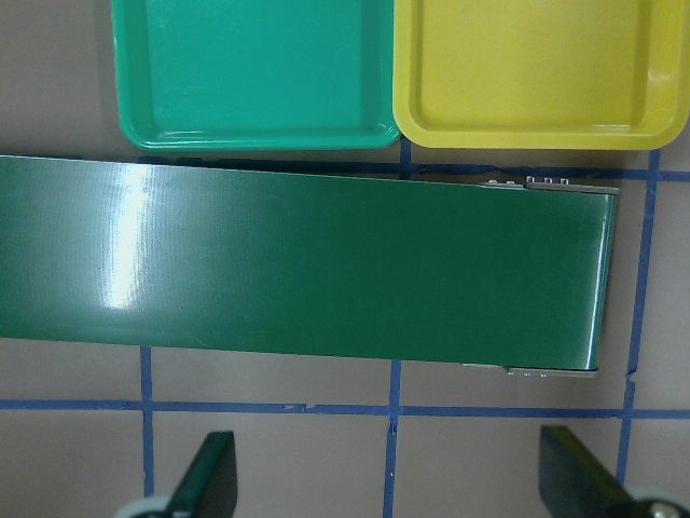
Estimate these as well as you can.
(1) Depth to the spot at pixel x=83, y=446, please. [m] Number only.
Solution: 0.504
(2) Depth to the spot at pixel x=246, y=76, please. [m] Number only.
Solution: 0.454
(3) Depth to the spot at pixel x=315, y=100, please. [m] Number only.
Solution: 0.458
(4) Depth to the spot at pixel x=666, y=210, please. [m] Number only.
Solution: 0.479
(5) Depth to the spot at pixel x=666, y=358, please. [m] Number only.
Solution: 0.500
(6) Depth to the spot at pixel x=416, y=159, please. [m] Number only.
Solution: 0.469
